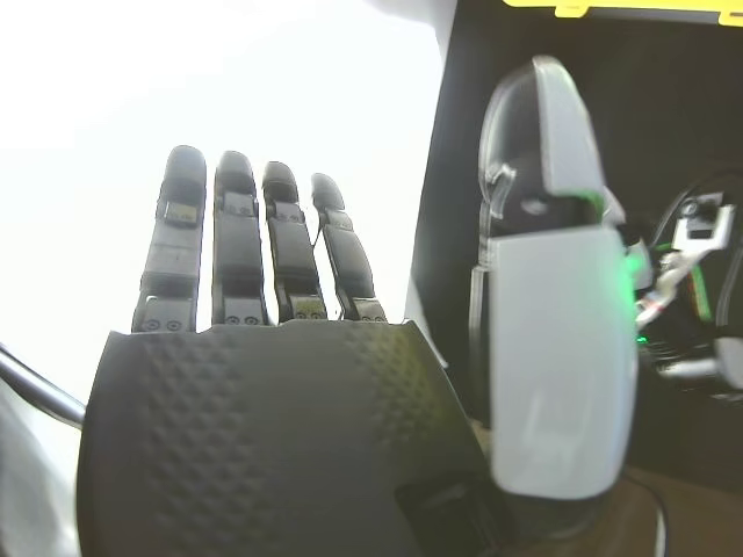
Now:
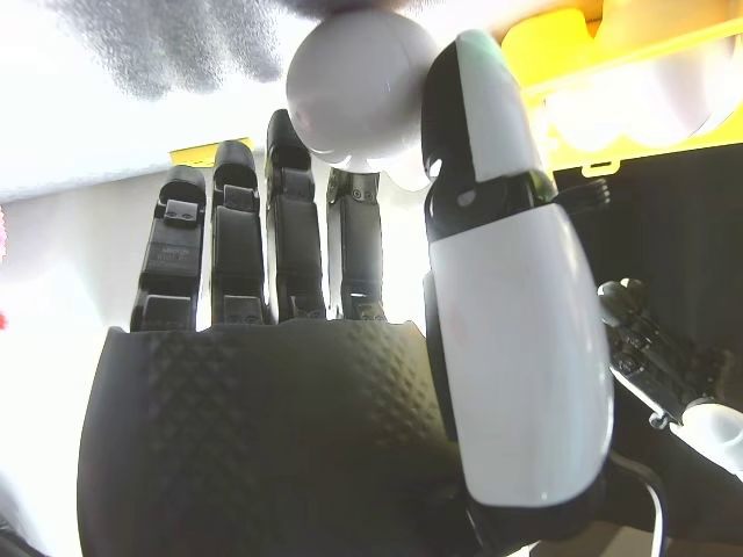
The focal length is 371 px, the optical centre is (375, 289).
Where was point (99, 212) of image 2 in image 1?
out of view
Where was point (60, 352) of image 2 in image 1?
out of view
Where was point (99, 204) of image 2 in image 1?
out of view
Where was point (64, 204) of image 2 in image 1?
out of view
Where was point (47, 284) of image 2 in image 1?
out of view
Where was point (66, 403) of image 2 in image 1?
out of view
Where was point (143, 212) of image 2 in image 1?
out of view
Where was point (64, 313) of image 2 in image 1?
out of view
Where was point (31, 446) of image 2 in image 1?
out of view
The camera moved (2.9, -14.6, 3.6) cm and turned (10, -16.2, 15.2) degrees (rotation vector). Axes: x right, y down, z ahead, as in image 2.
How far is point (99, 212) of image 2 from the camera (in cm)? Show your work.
Match in image 1: out of view, so can't triangulate
Depth: about 30.9 cm
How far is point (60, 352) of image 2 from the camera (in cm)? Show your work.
Match in image 1: out of view, so can't triangulate
Depth: about 30.7 cm
